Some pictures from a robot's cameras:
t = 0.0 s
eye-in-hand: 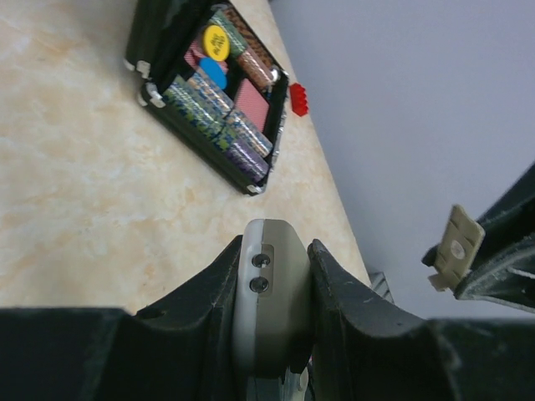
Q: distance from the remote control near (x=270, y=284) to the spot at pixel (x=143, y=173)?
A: 34.4 cm
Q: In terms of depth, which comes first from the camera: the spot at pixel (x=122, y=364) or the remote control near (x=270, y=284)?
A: the spot at pixel (x=122, y=364)
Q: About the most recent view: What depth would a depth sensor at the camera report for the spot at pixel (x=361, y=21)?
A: 77.8 cm
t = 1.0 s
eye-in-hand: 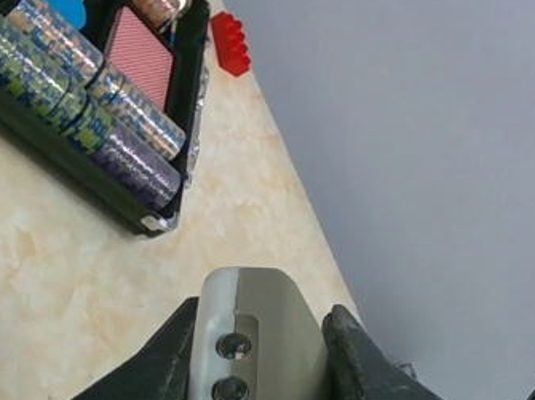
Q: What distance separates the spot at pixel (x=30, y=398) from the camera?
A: 38.2 cm
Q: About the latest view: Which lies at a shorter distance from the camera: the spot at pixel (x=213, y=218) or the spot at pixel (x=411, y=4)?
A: the spot at pixel (x=213, y=218)
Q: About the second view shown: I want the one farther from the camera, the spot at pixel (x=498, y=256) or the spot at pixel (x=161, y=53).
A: the spot at pixel (x=498, y=256)
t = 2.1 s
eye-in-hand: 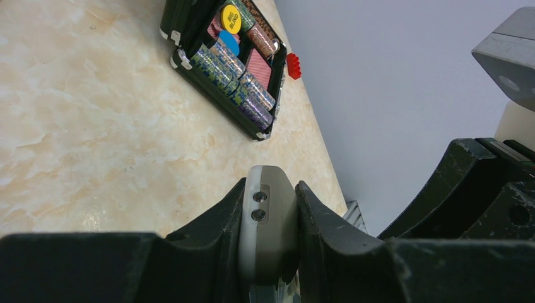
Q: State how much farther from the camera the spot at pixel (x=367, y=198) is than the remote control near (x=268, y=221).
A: 72.5 cm
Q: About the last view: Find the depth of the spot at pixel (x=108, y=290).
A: 3.0 cm
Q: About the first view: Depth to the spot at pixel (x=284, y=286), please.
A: 9.7 cm
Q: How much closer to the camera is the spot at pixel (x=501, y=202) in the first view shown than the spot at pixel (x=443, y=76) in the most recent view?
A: 43.0 cm
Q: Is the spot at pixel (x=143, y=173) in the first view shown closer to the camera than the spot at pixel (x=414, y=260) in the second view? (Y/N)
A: Y
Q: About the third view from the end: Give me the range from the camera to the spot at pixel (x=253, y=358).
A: 8.9 cm
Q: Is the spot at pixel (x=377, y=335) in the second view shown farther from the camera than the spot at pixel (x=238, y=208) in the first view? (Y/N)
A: Y
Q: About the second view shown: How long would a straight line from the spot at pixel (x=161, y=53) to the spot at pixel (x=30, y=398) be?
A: 33.3 cm
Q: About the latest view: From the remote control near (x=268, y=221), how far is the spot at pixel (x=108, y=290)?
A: 6.9 cm
